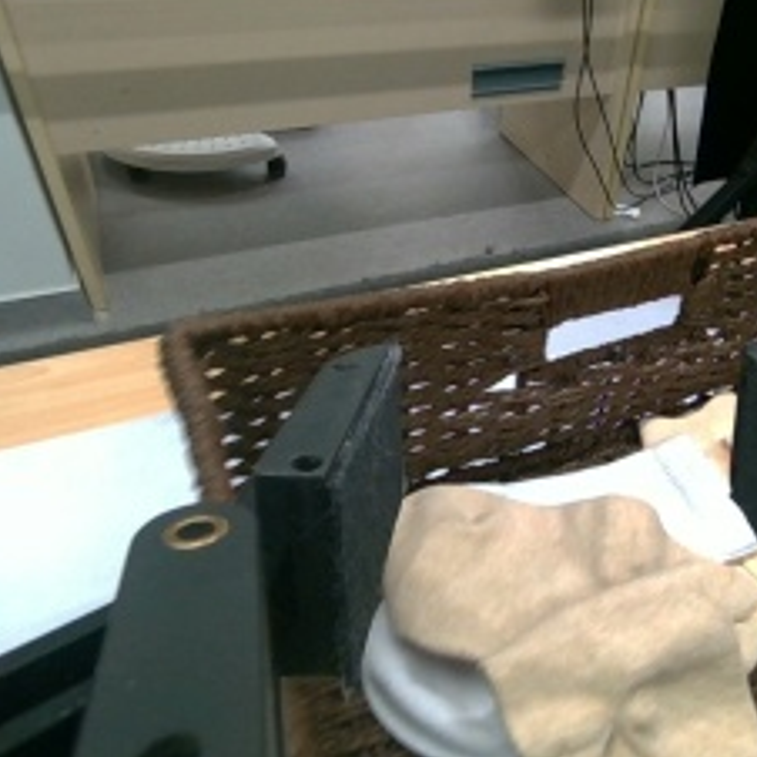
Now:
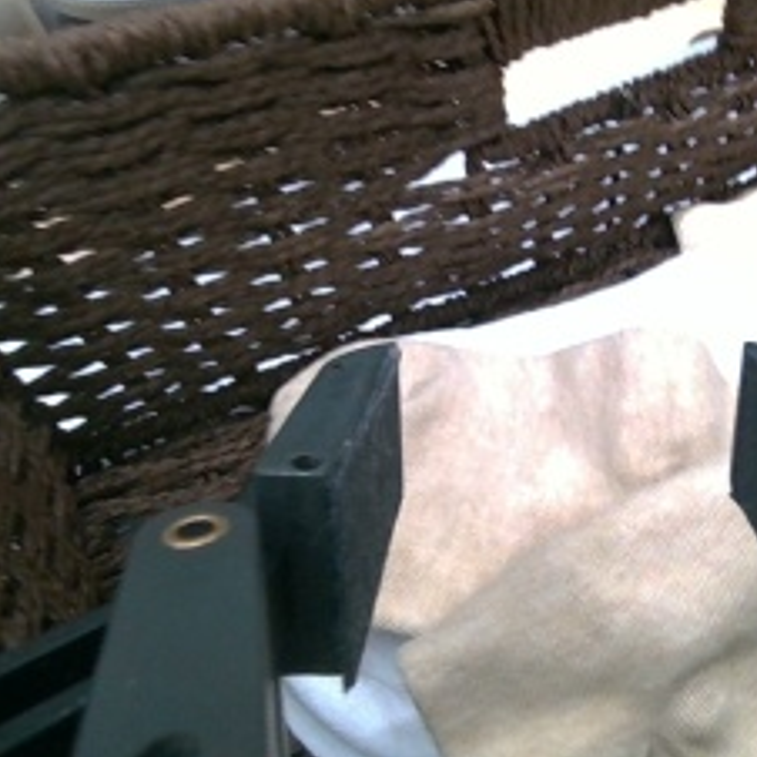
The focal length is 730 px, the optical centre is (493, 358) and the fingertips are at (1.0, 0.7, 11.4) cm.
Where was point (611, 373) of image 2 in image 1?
[597, 521]
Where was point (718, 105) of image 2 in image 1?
[673, 358]
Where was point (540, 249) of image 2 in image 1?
[551, 436]
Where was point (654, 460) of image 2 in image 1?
[622, 573]
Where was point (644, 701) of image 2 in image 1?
[611, 699]
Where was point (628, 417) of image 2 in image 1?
[607, 547]
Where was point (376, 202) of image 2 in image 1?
[462, 399]
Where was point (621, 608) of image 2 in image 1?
[603, 645]
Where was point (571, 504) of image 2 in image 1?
[572, 594]
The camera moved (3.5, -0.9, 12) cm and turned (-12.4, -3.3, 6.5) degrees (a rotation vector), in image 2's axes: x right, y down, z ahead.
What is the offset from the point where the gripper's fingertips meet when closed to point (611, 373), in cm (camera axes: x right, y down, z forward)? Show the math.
Same point in image 1: (597, 521)
Lens distortion: small, but there's too little parallax to triangulate reliably
Depth: about 17.5 cm
Right of the camera = (x - centre x) * depth / focal length = (611 - 493) * 17.5 / 730 = 2.8 cm
Down from the camera = (y - centre y) * depth / focal length = (373 - 358) * 17.5 / 730 = 0.4 cm
Offset = (right, down, depth) - fingertips = (2.8, 0.4, 17.5) - (1.0, 0.7, 11.4) = (1.8, -0.3, 6.1) cm
Between the fingers? no
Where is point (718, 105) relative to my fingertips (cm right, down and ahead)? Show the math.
Same point in image 1: (673, 358)
Lens distortion: small
Without the rotation = (673, 358) rotated by (12.4, 3.3, -6.5) degrees = (714, 172)
Shift in y = 172 - 105 = 67 px
Pixels from centre = 172 - 358 = -186 px
Depth = (focal length * move down - pixels from centre * move ahead) / shift = (730 * (-0.9) - (-186) * 12) / 67 = (-657 - (-2232)) / 67 = 1575 / 67 = 23.5 cm
Right of the camera = (x - centre x) * depth / focal length = (718 - 493) * 23.5 / 730 = 7.2 cm
Down from the camera = (y - centre y) * depth / focal length = (105 - 358) * 23.5 / 730 = -8.1 cm
Offset = (right, down, depth) - fingertips = (7.2, -8.1, 23.5) - (1.0, 0.7, 11.4) = (6.2, -8.8, 12.1) cm
Between the fingers? no
